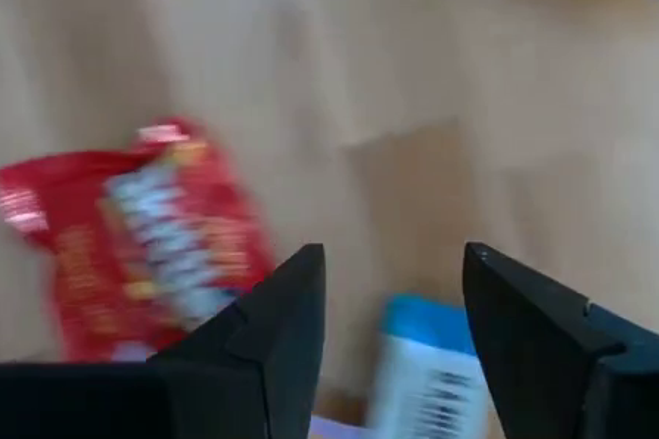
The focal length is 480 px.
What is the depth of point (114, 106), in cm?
15.0
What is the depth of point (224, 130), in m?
0.148
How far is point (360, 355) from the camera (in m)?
0.143
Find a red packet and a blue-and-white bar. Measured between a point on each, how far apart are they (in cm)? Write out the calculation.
Red packet: pixel (127, 248), depth ~ 13.5 cm
Blue-and-white bar: pixel (428, 380), depth ~ 13.2 cm
Offset across the image ~ 9.2 cm
Depth offset = 13.5 - 13.2 = 0.3 cm
Straight-line distance = sqrt(offset across the image**2 + depth offset**2) = sqrt(9.2**2 + 0.3**2) = 9.2 cm
